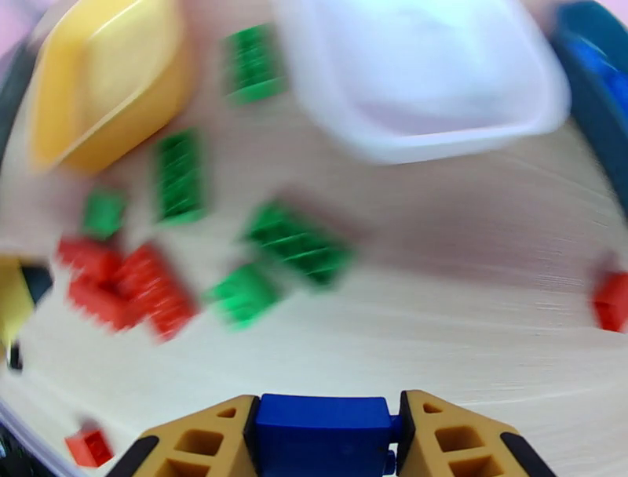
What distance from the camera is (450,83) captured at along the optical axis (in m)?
0.216

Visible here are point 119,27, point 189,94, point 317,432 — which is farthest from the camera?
point 119,27

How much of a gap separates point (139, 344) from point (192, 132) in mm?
165

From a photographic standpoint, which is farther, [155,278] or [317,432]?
[155,278]

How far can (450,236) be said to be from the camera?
20.9cm

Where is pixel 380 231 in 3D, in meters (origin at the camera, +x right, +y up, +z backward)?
(0.037, 0.011, -0.213)

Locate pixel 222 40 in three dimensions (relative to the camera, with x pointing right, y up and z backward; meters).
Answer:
(-0.090, 0.184, -0.239)

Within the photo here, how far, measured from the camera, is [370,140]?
0.503ft

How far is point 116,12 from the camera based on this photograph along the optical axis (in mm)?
249

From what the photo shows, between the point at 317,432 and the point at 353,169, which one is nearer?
the point at 317,432

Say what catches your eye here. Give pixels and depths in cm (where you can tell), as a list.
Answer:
- white tub (424, 134)
- blue lego (323, 418): 7.6 cm

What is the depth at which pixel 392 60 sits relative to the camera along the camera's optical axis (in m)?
0.222

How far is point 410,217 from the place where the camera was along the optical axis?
0.697ft

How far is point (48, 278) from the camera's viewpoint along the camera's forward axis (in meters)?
0.129

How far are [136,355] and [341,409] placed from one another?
0.690 ft

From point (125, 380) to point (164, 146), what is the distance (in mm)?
189

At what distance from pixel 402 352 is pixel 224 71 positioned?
0.254 meters

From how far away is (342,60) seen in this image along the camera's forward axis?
0.224 metres
